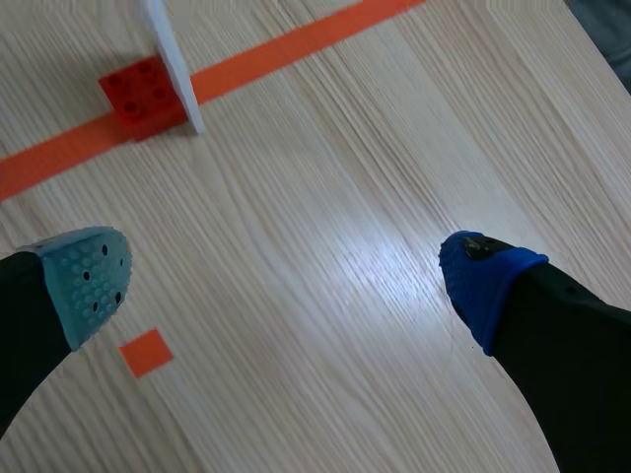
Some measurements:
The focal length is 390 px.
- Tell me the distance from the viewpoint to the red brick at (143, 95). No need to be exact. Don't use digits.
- twenty centimetres
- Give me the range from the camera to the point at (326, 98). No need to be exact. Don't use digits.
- twenty-five centimetres
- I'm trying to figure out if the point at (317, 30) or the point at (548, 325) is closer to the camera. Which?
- the point at (548, 325)
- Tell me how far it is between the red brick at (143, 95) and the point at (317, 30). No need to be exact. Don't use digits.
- twelve centimetres
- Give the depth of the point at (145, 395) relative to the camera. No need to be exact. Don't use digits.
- twenty centimetres
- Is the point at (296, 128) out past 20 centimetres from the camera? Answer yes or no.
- yes
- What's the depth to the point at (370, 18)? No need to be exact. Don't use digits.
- twenty-seven centimetres
